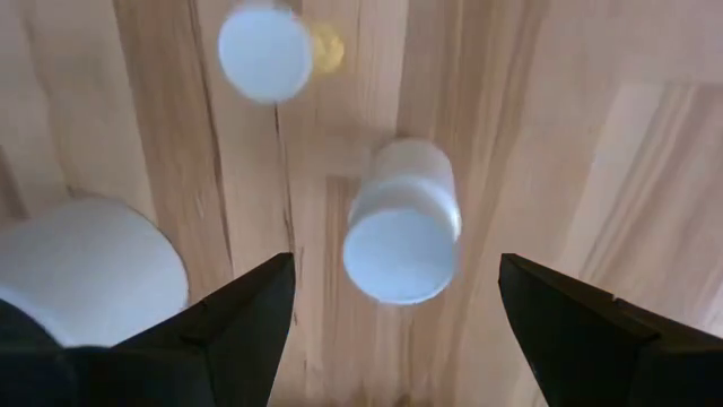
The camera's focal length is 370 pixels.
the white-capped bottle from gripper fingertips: 14 millimetres
